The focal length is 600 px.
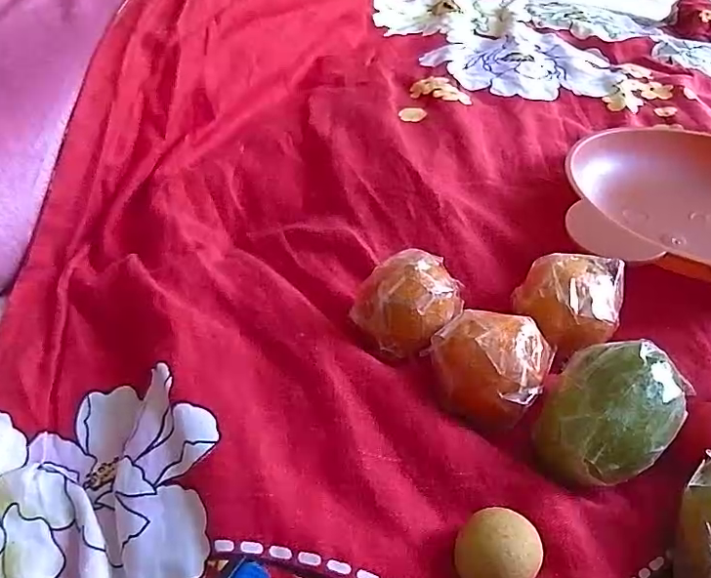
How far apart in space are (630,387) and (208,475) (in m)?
0.137

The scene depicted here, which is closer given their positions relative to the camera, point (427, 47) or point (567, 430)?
point (567, 430)

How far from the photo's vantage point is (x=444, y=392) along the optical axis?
7.91 inches

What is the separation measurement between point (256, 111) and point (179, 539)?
28.7 cm

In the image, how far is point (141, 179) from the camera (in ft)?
1.080

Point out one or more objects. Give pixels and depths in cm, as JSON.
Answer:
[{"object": "empty pink bowl", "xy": [710, 205], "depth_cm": 28.6}, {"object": "round tan fruit", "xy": [498, 549], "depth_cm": 15.1}, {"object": "red floral bedspread", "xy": [319, 165], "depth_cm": 32.6}]

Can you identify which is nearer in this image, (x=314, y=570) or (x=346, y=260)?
(x=314, y=570)

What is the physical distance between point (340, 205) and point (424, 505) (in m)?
0.165

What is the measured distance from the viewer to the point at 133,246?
30.1 centimetres

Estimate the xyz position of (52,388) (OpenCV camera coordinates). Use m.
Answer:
(-0.133, 0.035, 0.234)

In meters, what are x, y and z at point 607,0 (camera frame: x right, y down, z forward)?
(0.297, -0.393, 0.677)

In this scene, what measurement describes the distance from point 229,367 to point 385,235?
0.101 m

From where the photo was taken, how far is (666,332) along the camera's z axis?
0.222 metres

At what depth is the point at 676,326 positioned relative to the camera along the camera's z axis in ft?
0.731

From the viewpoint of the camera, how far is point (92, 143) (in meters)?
0.312

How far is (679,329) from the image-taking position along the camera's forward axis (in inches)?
8.73

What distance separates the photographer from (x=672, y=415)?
17.1cm
